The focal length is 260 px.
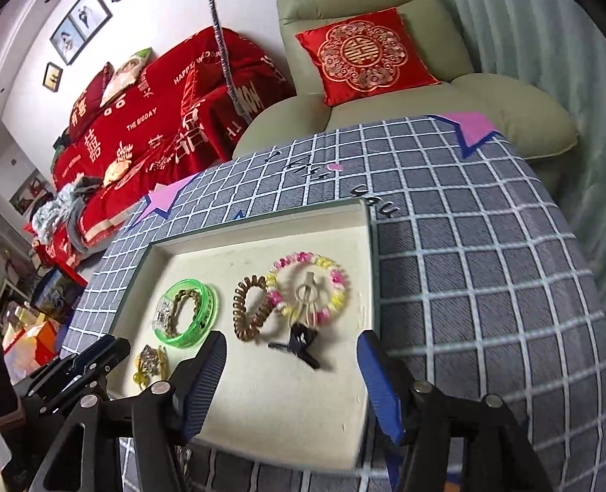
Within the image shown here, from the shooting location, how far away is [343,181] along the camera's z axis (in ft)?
1.019

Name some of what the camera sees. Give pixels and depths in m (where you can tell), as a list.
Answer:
- green bangle [212, 305]
- shallow cream tray [369, 277]
- black hair clip [302, 339]: 0.180 m
- brown spiral tie [242, 315]

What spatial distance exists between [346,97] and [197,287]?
80.2 cm

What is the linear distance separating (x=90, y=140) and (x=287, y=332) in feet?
7.631

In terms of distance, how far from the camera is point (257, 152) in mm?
457

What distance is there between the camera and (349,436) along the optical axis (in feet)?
0.450

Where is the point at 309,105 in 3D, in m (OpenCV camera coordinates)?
(0.026, -0.464, 0.771)

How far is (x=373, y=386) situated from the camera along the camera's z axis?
86 millimetres

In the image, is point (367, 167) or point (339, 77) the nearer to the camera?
point (367, 167)

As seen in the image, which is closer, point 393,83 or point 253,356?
point 253,356

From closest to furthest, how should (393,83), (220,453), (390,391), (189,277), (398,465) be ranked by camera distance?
(390,391), (398,465), (220,453), (189,277), (393,83)

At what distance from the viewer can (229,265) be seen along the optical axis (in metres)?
0.280

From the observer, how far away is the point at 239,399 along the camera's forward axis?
17.7cm

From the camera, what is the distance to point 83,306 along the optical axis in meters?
0.368

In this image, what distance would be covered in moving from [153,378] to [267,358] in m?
0.136

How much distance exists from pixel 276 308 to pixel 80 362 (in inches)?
7.58

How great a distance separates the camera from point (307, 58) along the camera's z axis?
2.776 feet

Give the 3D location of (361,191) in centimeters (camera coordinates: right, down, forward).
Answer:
(6.6, -6.2, 28.8)
